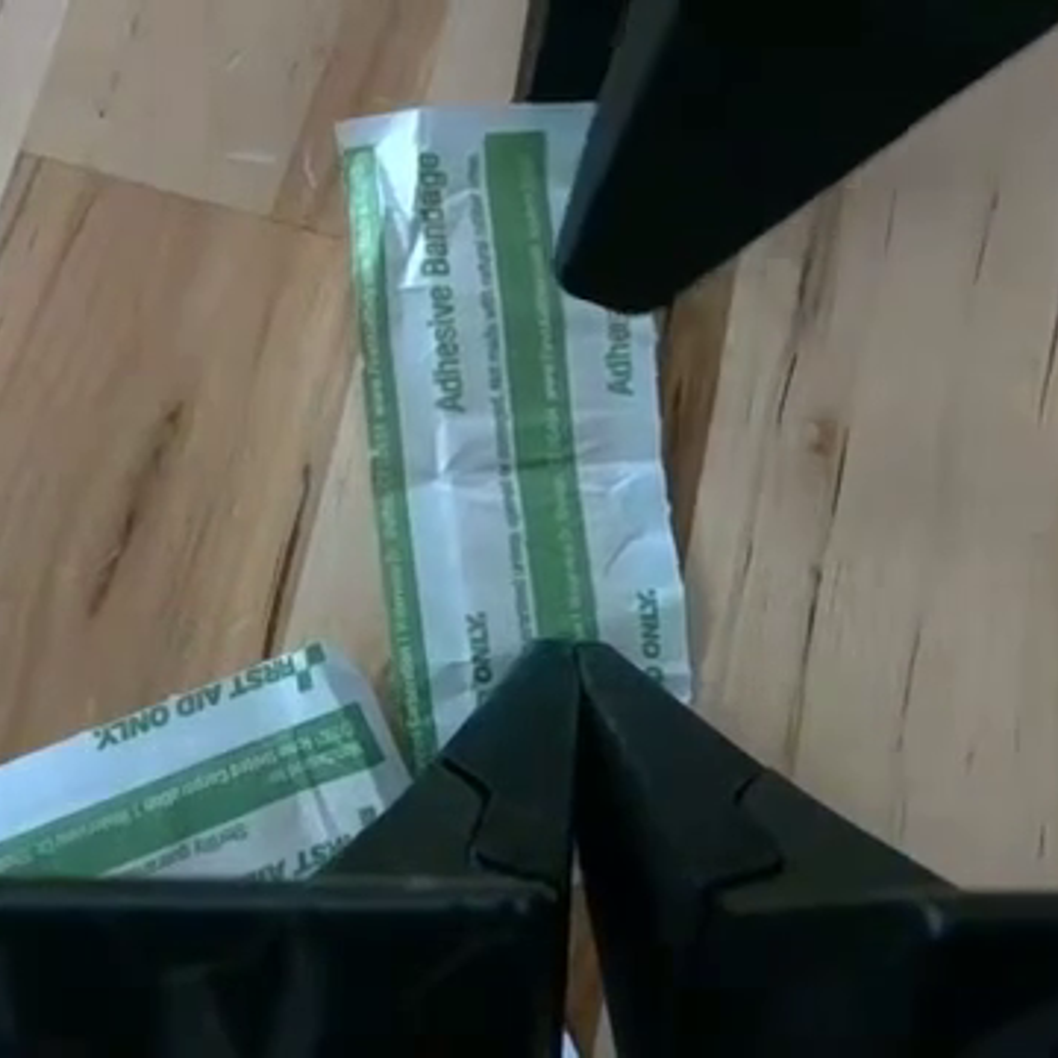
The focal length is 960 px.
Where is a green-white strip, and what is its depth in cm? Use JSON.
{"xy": [530, 601], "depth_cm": 10.2}
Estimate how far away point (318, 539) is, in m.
0.100
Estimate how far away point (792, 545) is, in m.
0.108
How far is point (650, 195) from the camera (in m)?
0.083
